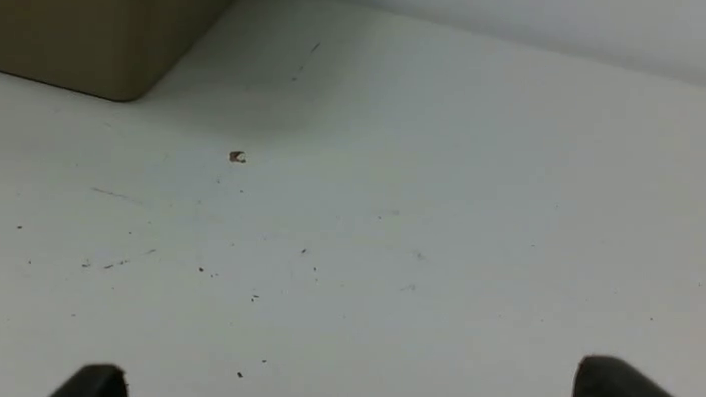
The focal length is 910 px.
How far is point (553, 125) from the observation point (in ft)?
1.661

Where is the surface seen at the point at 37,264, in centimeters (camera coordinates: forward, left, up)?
(35.6, 12.4, -2.6)

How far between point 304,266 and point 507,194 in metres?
0.119

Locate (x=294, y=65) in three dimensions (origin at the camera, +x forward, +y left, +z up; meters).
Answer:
(0.518, 0.033, 0.076)

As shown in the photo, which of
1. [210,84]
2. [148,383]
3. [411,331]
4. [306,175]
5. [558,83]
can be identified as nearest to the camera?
[148,383]

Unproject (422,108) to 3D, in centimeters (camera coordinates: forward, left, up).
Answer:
(50.0, -3.8, 4.9)

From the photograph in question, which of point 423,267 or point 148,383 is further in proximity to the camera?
point 423,267

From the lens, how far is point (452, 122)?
49.2 cm

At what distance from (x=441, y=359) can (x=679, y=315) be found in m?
0.113

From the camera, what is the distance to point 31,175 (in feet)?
1.312

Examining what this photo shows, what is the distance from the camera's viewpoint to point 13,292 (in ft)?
1.121

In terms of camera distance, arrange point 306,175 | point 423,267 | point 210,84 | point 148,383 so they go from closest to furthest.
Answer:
point 148,383
point 423,267
point 306,175
point 210,84

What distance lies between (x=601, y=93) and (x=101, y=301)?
1.082 ft

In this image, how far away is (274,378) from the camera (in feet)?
1.072

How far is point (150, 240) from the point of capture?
0.377m

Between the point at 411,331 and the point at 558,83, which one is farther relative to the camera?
the point at 558,83

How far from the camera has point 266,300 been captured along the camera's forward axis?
1.176 feet

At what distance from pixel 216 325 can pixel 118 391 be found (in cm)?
23.7

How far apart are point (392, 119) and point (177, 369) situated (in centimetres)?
20.9

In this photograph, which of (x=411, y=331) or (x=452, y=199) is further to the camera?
(x=452, y=199)

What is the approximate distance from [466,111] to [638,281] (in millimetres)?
145

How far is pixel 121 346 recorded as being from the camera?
328 millimetres

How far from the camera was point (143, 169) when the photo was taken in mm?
416
